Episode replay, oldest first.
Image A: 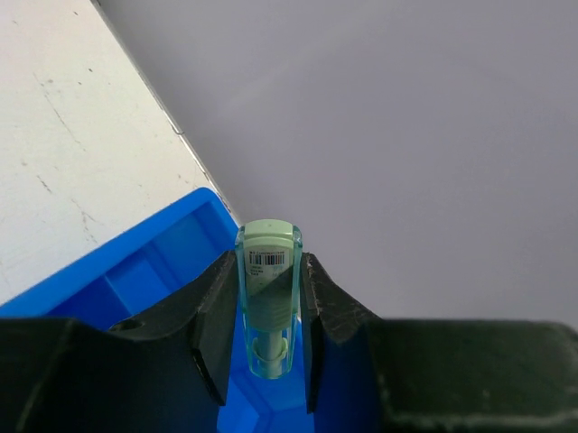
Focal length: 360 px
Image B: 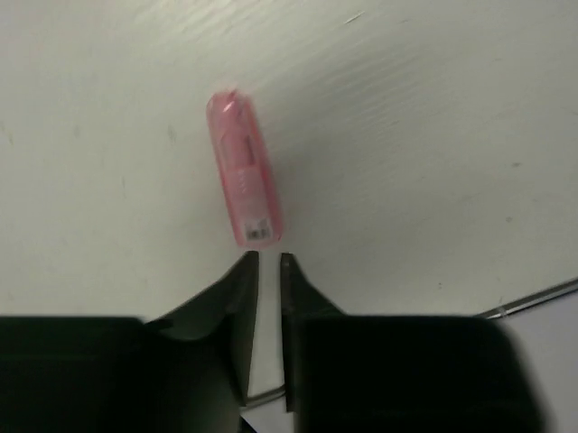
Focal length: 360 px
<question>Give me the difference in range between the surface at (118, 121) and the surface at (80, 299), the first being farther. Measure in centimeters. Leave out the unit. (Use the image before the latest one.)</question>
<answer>13.1</answer>
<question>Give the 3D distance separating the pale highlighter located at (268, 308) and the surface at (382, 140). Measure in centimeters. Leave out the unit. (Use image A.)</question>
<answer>30.8</answer>
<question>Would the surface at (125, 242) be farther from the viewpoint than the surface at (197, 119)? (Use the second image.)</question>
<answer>yep</answer>
